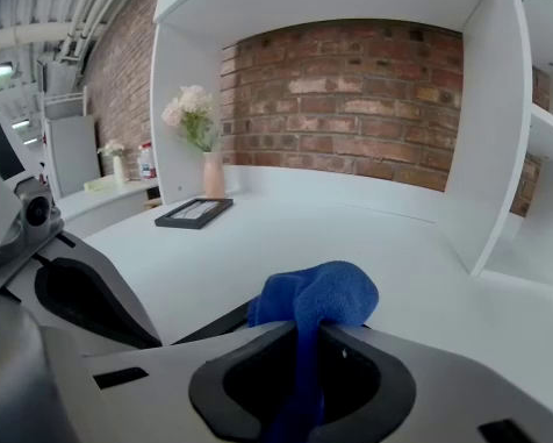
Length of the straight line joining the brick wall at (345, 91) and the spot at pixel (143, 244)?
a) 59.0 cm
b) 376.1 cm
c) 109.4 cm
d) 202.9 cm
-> a
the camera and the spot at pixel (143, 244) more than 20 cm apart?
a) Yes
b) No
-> a
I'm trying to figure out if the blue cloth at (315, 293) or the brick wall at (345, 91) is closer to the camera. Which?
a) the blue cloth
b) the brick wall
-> a
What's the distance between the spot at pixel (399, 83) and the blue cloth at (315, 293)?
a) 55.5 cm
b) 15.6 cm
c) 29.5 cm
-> a
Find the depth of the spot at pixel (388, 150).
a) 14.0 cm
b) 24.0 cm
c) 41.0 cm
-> c
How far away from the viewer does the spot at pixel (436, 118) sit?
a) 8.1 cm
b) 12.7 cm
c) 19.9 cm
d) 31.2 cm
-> d
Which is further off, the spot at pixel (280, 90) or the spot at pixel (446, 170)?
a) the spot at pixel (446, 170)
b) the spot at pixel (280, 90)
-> b
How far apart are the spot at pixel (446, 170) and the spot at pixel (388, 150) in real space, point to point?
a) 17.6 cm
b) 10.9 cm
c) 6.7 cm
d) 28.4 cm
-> a
